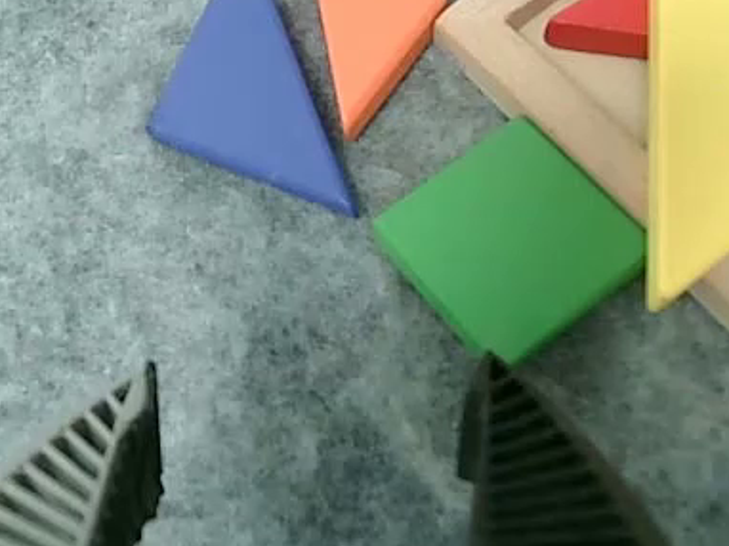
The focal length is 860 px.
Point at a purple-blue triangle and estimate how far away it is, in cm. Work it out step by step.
Position in the image: (249, 84)
Opposite edges: (151, 135), (306, 74)
Size in the image = √((306 − 151)² + (135 − 74)²) = 167 px
Actual size ≈ 3.4 cm
Distance from the camera = focal length × actual size / size in the image = 860 × 3.4 / 167 = 17.5 cm
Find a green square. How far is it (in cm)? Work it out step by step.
Position in the image: (510, 239)
Opposite edges: (429, 302), (593, 183)
Size in the image = √((593 − 429)² + (302 − 183)²) = 203 px
Actual size ≈ 3.6 cm
Distance from the camera = focal length × actual size / size in the image = 860 × 3.6 / 203 = 15.3 cm
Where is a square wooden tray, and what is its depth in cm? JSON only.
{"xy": [510, 27], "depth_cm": 17.1}
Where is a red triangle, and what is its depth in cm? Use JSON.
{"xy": [605, 18], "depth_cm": 16.4}
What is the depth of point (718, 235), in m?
0.140
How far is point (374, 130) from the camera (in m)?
0.176
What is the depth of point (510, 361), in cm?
14.6
